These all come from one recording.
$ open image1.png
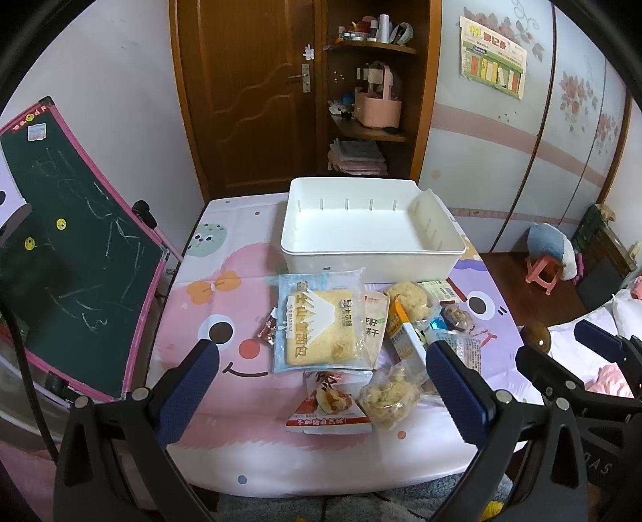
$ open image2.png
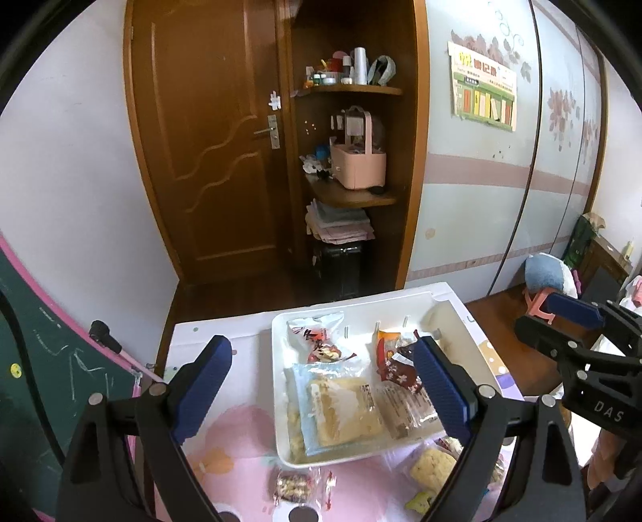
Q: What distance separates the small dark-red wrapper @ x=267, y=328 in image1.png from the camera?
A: 34.5 cm
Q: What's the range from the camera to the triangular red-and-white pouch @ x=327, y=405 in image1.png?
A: 24.5 cm
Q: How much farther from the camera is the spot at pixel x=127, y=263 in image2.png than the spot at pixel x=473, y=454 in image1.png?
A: 70.9 cm
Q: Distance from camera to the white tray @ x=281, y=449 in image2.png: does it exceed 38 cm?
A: Nope
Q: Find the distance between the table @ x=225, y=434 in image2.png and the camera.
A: 31.4 cm
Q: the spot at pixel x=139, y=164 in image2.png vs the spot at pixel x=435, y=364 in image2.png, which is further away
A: The spot at pixel x=139, y=164 in image2.png
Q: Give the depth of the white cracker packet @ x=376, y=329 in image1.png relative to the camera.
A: 33.9 cm
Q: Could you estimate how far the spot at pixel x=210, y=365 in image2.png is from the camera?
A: 8.8 cm
